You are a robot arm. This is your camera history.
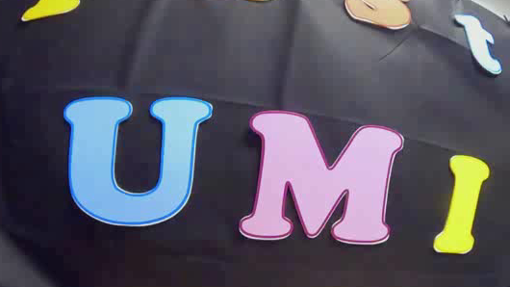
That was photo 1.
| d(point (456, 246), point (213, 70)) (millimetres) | 807 |
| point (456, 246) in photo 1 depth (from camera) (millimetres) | 673 |
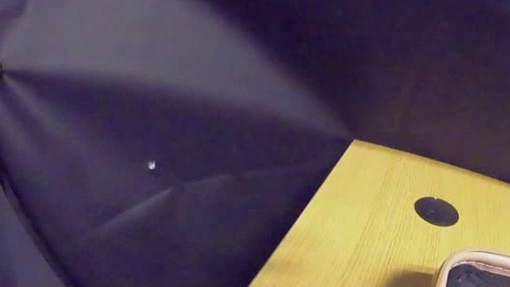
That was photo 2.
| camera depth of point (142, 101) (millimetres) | 366 |
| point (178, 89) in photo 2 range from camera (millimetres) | 379 |
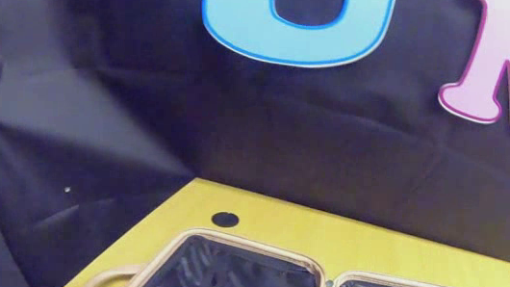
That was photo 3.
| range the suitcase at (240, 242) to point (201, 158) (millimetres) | 305 |
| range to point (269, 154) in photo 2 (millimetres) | 444 |
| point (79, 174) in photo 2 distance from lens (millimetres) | 341 |
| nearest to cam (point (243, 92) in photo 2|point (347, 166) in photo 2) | point (347, 166) in photo 2 |
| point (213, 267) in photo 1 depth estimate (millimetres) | 652 |
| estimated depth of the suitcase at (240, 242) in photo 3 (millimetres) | 431 |
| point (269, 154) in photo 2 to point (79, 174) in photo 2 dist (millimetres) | 261 |
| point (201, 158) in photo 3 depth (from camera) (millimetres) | 689 |
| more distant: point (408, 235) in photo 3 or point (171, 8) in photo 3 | point (408, 235) in photo 3 |
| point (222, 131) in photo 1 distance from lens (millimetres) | 661 |
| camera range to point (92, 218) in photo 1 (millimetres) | 641 |
